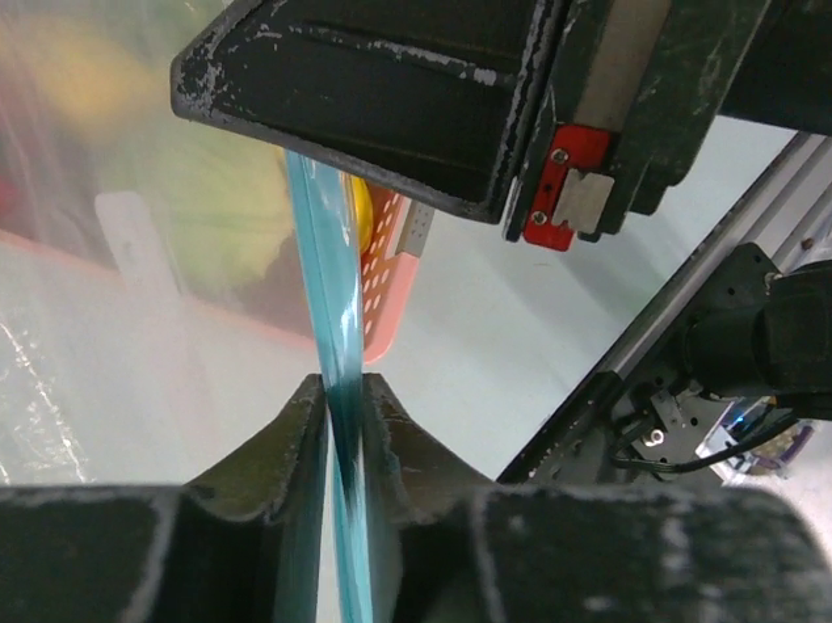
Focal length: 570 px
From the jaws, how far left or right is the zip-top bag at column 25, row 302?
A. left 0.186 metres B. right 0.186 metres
A. left 0.186 metres
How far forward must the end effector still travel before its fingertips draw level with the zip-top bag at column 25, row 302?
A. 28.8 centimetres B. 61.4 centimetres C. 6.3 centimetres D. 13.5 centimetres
D. 13.5 centimetres
